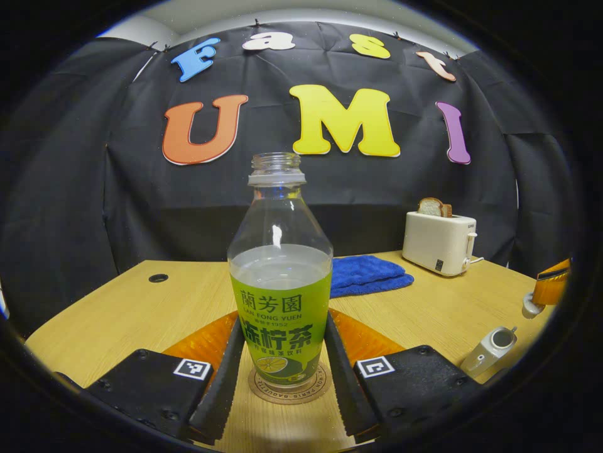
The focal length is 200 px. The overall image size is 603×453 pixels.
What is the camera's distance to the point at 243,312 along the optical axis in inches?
3.57

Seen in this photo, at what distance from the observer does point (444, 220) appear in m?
0.376

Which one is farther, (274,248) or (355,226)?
(355,226)

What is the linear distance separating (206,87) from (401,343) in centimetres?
92.5

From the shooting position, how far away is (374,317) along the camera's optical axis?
0.862 feet

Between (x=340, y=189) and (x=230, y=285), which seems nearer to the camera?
(x=230, y=285)

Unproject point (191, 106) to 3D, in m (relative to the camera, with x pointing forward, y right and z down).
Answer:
(0.490, -0.357, -0.471)

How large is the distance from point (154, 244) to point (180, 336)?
1.510ft

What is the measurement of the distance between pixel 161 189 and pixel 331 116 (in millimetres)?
578

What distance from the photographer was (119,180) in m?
0.454

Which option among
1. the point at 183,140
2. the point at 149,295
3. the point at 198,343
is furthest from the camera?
the point at 183,140

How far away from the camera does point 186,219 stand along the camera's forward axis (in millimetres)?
508

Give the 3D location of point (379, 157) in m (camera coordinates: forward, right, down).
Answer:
(0.536, 0.235, -0.232)

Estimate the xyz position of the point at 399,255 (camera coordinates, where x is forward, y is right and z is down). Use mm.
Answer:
(549, 297, 97)

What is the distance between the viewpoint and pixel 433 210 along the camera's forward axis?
1.458ft

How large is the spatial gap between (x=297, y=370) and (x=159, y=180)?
0.642 meters

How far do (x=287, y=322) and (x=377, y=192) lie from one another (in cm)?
53.8

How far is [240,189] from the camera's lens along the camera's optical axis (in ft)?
1.701

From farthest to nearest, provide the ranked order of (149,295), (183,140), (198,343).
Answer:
1. (183,140)
2. (149,295)
3. (198,343)

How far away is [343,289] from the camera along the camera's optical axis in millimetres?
342

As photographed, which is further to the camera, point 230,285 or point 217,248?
point 217,248

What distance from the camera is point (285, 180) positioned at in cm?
8.8

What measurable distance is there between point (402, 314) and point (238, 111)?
2.330ft
